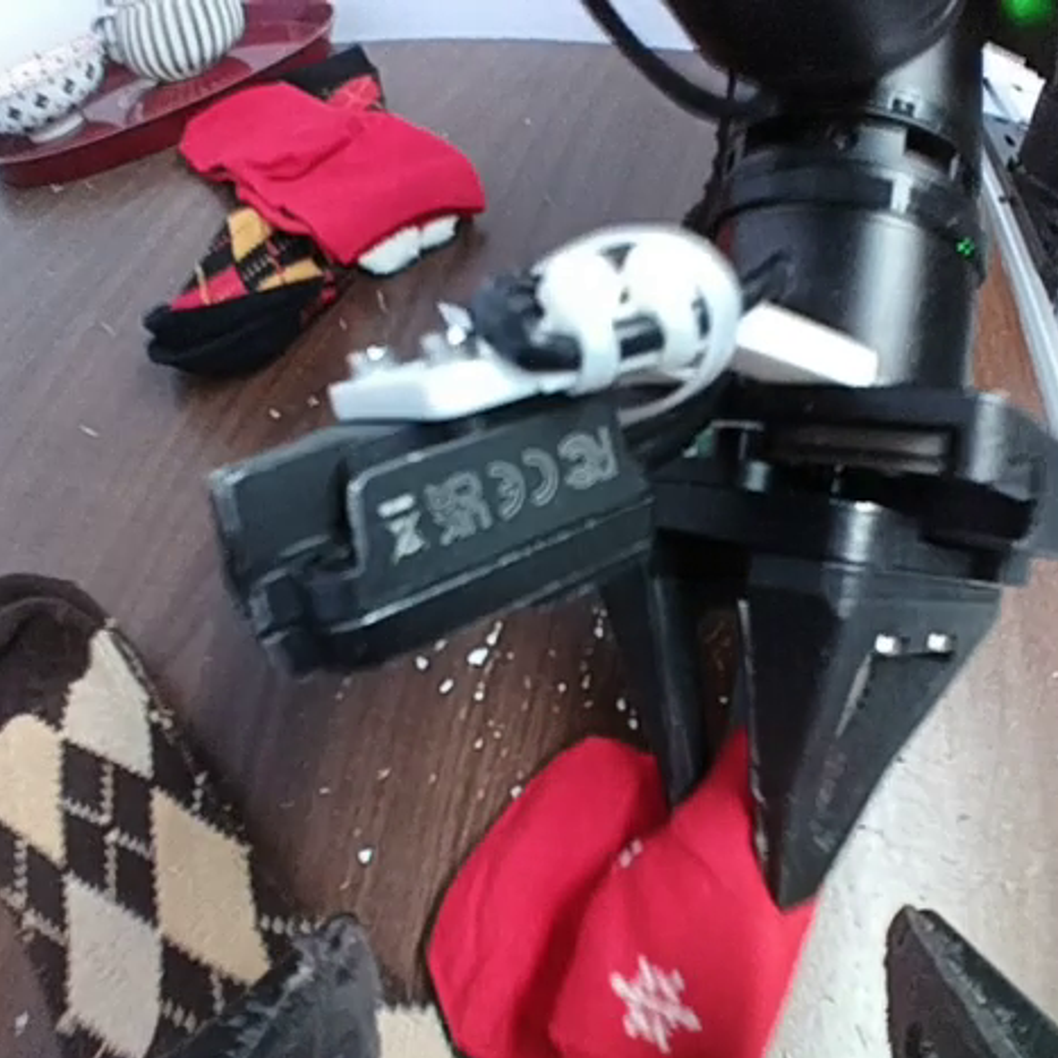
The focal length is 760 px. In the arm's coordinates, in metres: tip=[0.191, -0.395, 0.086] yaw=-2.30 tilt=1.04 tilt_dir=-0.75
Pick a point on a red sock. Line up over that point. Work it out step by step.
Red sock: pixel (685, 952)
Where the gripper would land: (626, 974)
Offset right in the image ≈ 0.012 m
Offset up in the image ≈ 0.004 m
Image right, in the arm's axes = (cos(yaw), sin(yaw)) = (cos(-2.30), sin(-2.30)) = (-0.666, -0.746)
Image up, in the arm's axes = (-sin(yaw), cos(yaw)) = (0.746, -0.666)
Move = offset right × image right + offset up × image up = 0.012 × (-0.666, -0.746) + 0.004 × (0.746, -0.666) = (-0.005, -0.012) m
New position = tip + move = (0.191, -0.395) + (-0.005, -0.012) = (0.186, -0.407) m
Length of the move = √((-0.005)² + (-0.012)²) = 0.013 m
Lined up already (within 0.02 m)? 0.013 < 0.02, so yes
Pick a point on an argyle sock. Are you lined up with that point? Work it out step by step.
Argyle sock: pixel (137, 896)
Where the gripper would land: (626, 974)
Offset right in the image ≈ -0.121 m
Offset up in the image ≈ 0.007 m
Image right, in the arm's axes = (cos(yaw), sin(yaw)) = (cos(-2.30), sin(-2.30)) = (-0.666, -0.746)
Image up, in the arm's axes = (-sin(yaw), cos(yaw)) = (0.746, -0.666)
Move = offset right × image right + offset up × image up = -0.121 × (-0.666, -0.746) + 0.007 × (0.746, -0.666) = (0.086, 0.086) m
New position = tip + move = (0.191, -0.395) + (0.086, 0.086) = (0.277, -0.309) m
Length of the move = √(0.086² + 0.086²) = 0.122 m
Lined up (within 0.02 m)? 0.122 ≥ 0.02, so no
